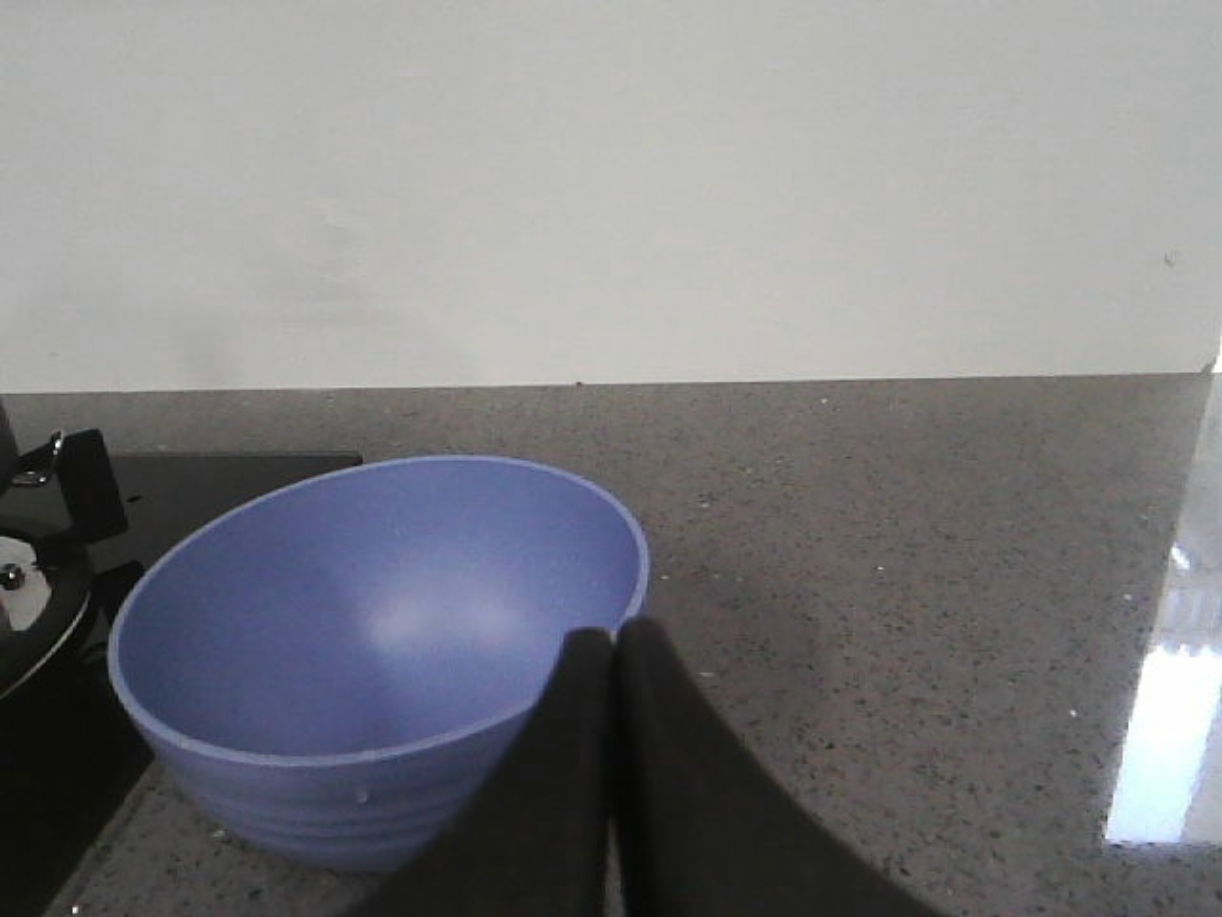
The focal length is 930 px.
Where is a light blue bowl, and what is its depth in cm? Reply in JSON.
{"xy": [373, 650], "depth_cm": 32.9}
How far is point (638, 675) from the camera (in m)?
0.10
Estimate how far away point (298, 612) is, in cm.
31.8
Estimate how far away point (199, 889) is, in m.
0.26
